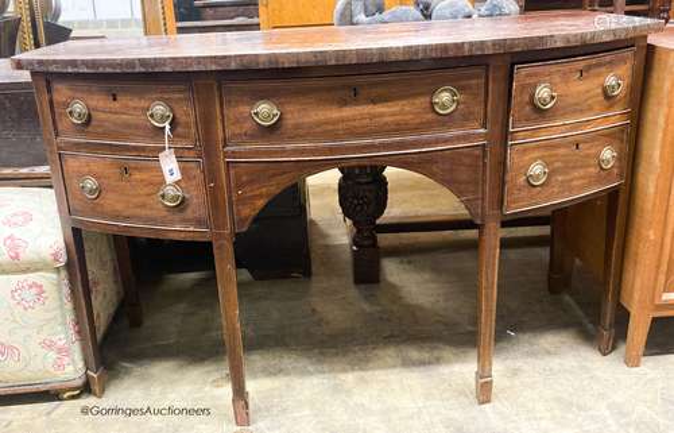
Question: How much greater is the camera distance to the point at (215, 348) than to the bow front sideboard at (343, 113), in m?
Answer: My estimate is 0.70 meters.

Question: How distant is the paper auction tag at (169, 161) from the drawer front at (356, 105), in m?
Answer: The distance is about 0.48 meters.

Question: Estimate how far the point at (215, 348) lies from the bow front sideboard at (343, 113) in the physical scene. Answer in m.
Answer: It comes to 1.05 meters.

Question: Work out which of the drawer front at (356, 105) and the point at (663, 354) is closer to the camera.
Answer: The drawer front at (356, 105) is closest.

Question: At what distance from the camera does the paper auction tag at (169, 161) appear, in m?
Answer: 2.37 meters, roughly.

